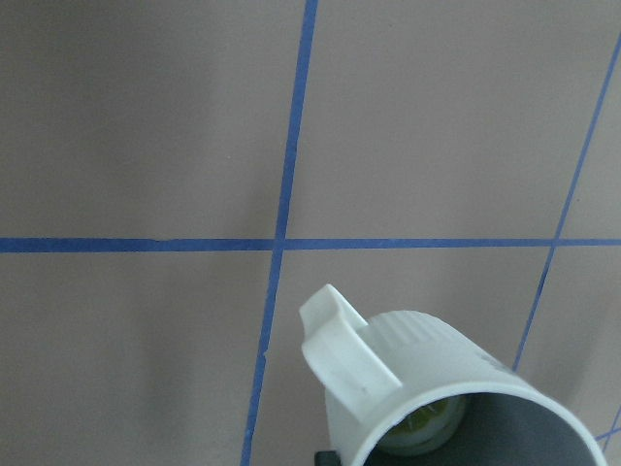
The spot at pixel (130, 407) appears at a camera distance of 352 millimetres.
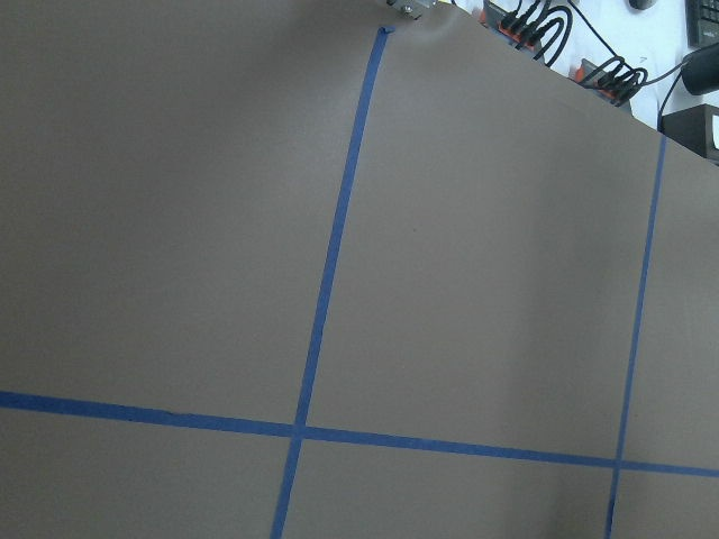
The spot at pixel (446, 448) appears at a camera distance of 477 millimetres.
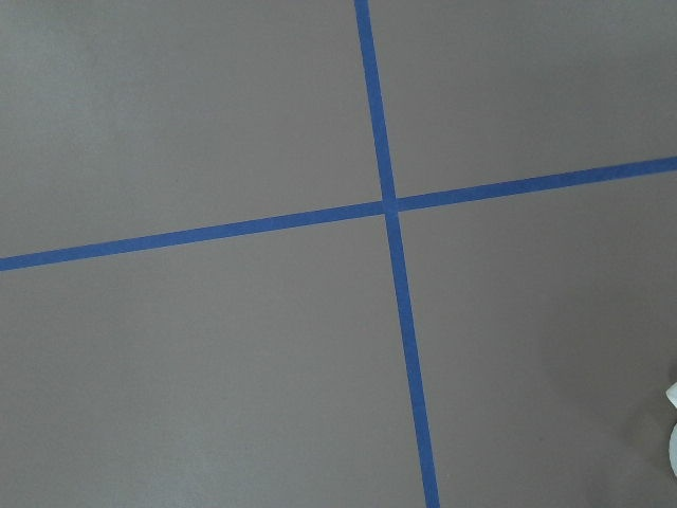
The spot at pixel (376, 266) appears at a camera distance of 366 millimetres.
